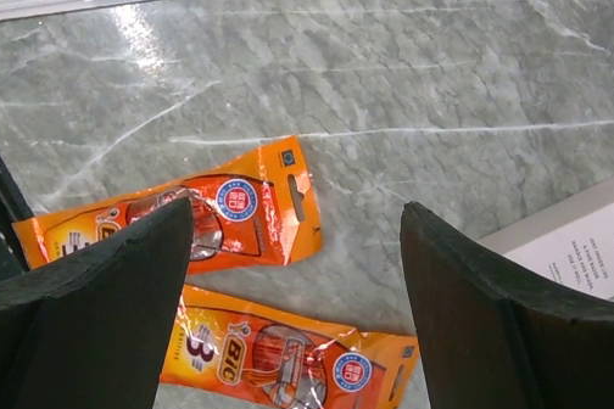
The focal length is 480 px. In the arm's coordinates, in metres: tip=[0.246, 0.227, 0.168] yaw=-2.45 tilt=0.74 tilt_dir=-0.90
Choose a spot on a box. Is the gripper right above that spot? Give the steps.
Box: pixel (610, 239)
Going straight down, the gripper lands at: (299, 150)
Offset right in the picture ≈ 0.186 m
Offset up in the picture ≈ -0.051 m
Picture right, in the arm's axes = (cos(yaw), sin(yaw)) = (cos(-2.45), sin(-2.45)) = (-0.770, -0.638)
Picture up, in the arm's axes = (-sin(yaw), cos(yaw)) = (0.638, -0.770)
Move = offset right * picture right + offset up * picture up = 0.186 * (-0.770, -0.638) + (-0.051) * (0.638, -0.770) = (-0.176, -0.079) m
New position = tip + move = (0.246, 0.227) + (-0.176, -0.079) = (0.070, 0.148) m
Length of the move = sqrt((-0.176)^2 + (-0.079)^2) = 0.193 m
Lined up (within 0.02 m)? 0.193 >= 0.02, so no
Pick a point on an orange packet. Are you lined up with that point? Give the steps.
Orange packet: pixel (331, 374)
Going straight down, the gripper lands at: (299, 150)
Offset right in the picture ≈ 0.021 m
Offset up in the picture ≈ -0.144 m
Picture right, in the arm's axes = (cos(yaw), sin(yaw)) = (cos(-2.45), sin(-2.45)) = (-0.770, -0.638)
Picture up, in the arm's axes = (-sin(yaw), cos(yaw)) = (0.638, -0.770)
Move = offset right * picture right + offset up * picture up = 0.021 * (-0.770, -0.638) + (-0.144) * (0.638, -0.770) = (-0.108, 0.097) m
New position = tip + move = (0.246, 0.227) + (-0.108, 0.097) = (0.138, 0.324) m
Length of the move = sqrt((-0.108)^2 + 0.097^2) = 0.145 m
Lined up (within 0.02 m)? 0.145 >= 0.02, so no
